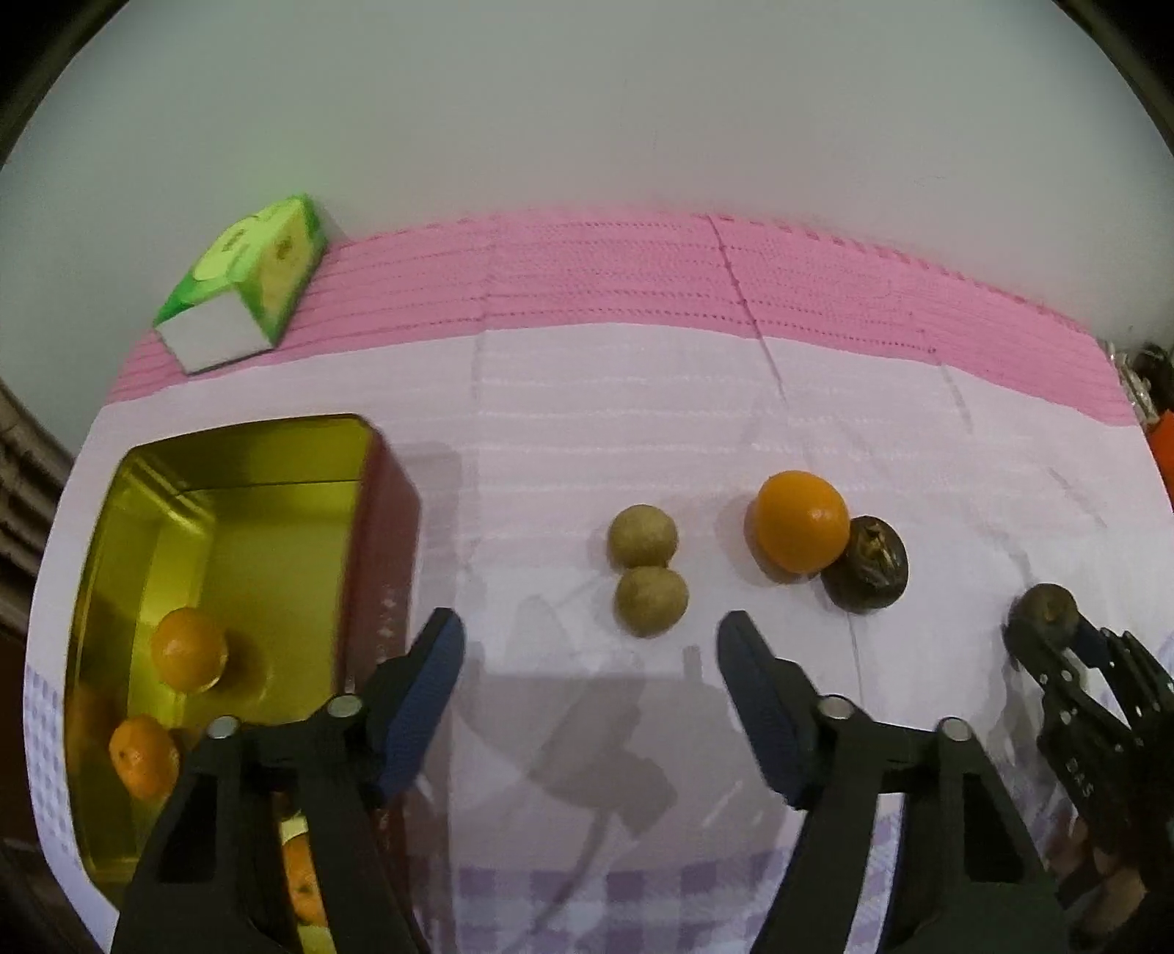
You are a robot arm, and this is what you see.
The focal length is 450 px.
the small brown fruit at [650, 594] to the dark brown fruit at [870, 574] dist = 87 millimeters
the small brown fruit at [650, 594] camera depth = 143 millimeters
width of the small brown fruit at [650, 594] = 24 millimeters
